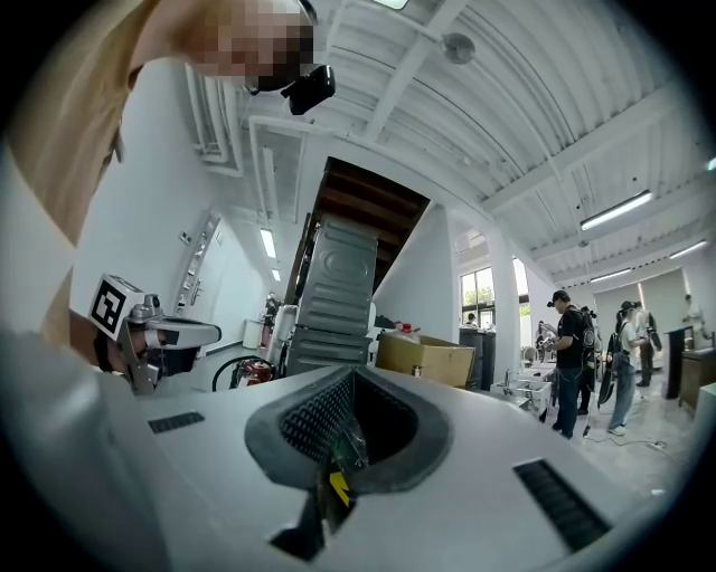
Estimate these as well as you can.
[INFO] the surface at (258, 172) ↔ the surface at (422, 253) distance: 2.13 meters.
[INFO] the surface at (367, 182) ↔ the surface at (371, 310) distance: 1.42 meters.
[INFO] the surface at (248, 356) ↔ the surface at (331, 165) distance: 2.15 meters.
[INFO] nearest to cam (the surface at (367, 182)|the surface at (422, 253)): The surface at (367, 182).
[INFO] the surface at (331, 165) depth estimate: 1.60 meters.
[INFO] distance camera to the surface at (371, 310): 1.22 meters.
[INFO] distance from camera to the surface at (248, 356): 1.41 meters.
